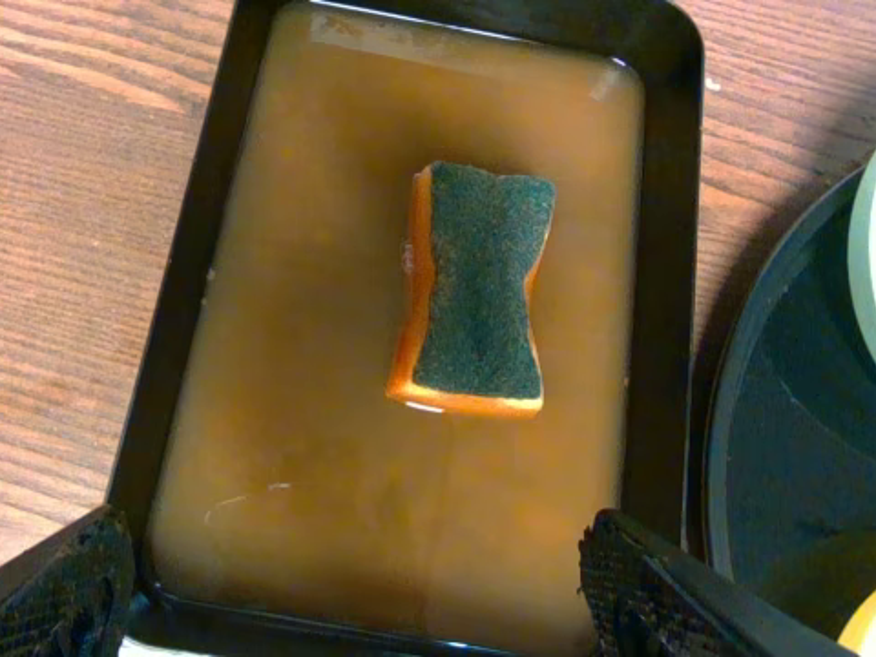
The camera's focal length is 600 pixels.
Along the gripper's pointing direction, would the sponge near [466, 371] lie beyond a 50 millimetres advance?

yes

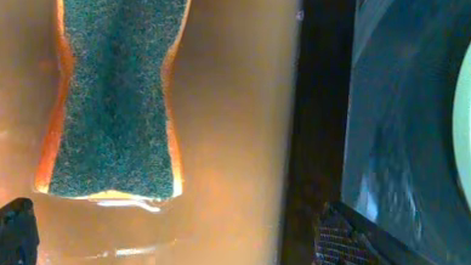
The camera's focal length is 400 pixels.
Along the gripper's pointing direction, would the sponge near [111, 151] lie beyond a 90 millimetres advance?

no

